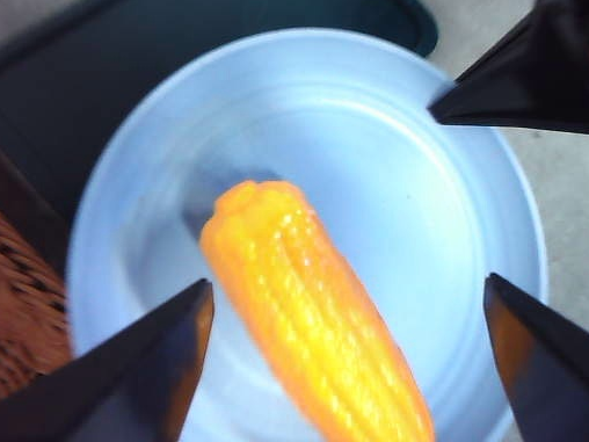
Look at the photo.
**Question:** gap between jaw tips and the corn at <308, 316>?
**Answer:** It measures 9.1 centimeters.

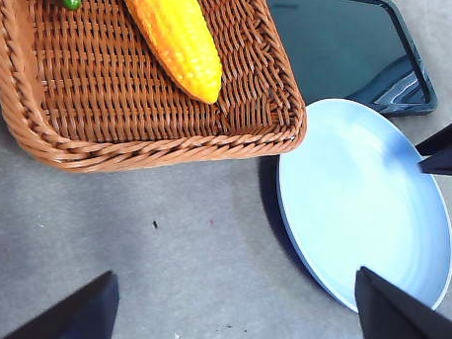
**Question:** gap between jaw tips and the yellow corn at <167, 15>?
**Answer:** It measures 23.5 centimeters.

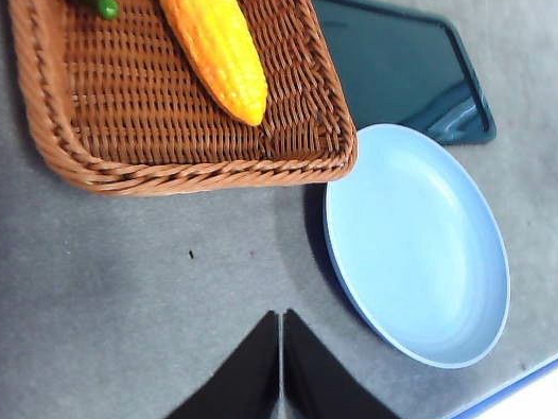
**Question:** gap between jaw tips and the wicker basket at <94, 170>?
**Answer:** It measures 13.5 centimeters.

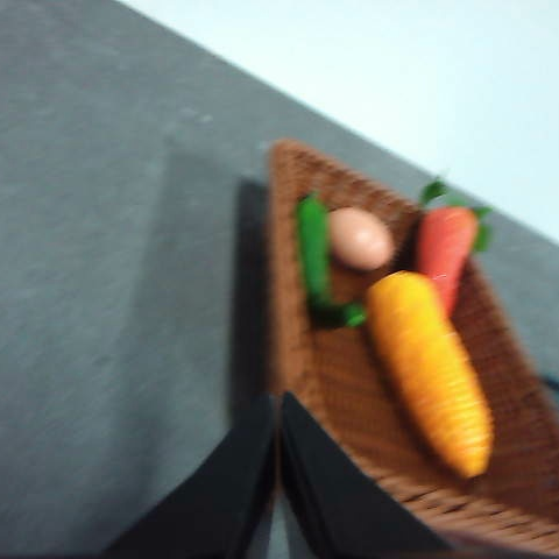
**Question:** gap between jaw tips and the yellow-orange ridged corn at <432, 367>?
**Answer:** It measures 21.3 centimeters.

